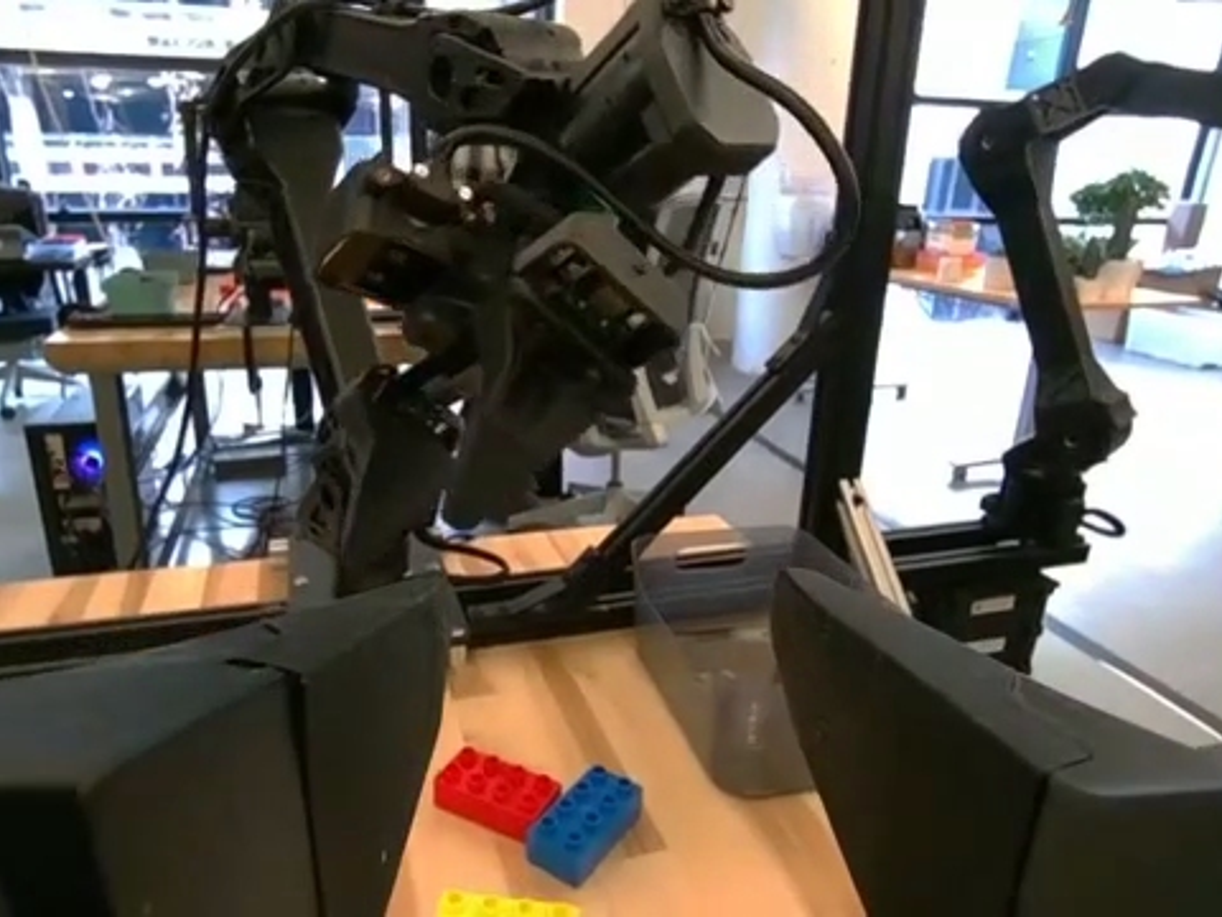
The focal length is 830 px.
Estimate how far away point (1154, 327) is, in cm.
491.9
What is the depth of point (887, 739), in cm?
7.8
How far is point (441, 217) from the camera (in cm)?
31.3
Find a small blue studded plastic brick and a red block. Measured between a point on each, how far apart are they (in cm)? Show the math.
Small blue studded plastic brick: at (589, 818), depth ≈ 42.6 cm
Red block: at (492, 790), depth ≈ 44.4 cm
Difference in the image plane ≈ 5.2 cm
Depth difference = 44.4 - 42.6 = 1.8 cm
Distance = √(difference in the image plane² + depth difference²) = √(5.2² + 1.8²) = 5.5 cm
